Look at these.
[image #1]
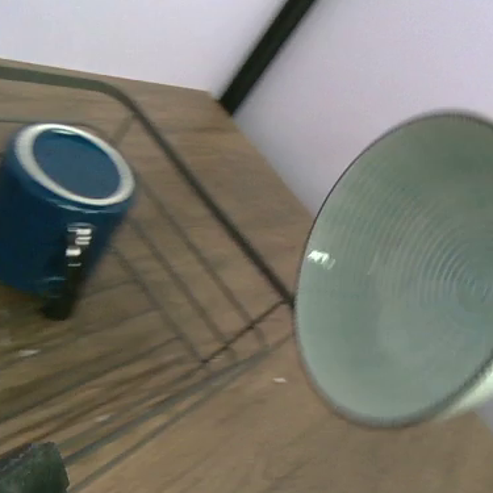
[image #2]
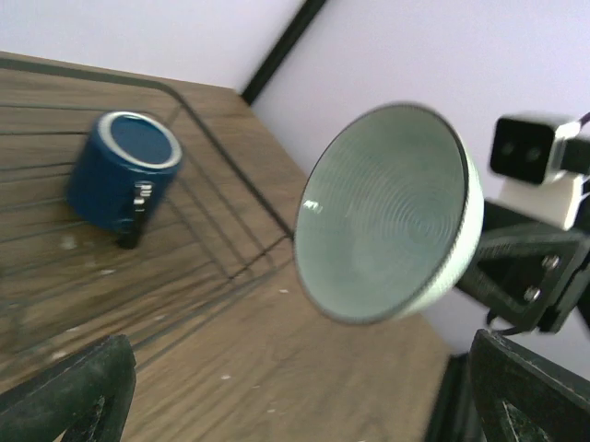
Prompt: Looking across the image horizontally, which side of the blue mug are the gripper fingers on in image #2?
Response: right

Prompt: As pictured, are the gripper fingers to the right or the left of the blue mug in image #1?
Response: right

